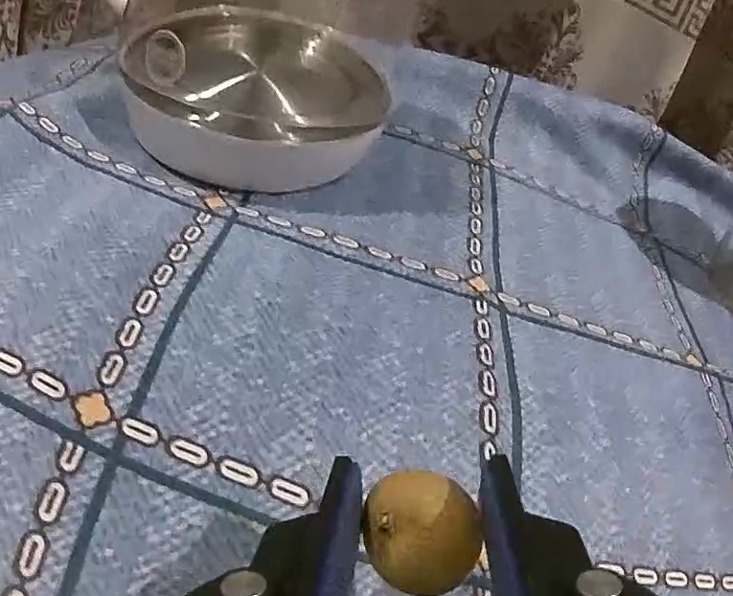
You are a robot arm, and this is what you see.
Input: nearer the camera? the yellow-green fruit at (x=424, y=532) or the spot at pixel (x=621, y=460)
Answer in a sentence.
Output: That's the yellow-green fruit at (x=424, y=532).
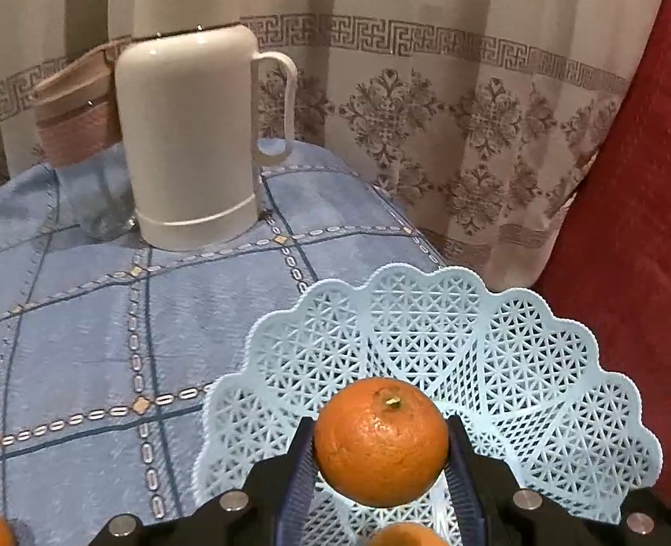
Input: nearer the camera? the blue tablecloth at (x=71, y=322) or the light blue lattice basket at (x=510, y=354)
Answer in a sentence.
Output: That's the light blue lattice basket.
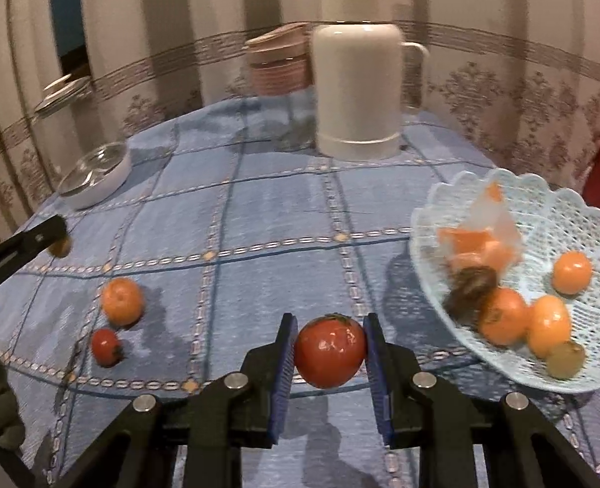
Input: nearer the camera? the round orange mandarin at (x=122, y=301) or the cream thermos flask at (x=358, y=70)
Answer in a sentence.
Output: That's the round orange mandarin.
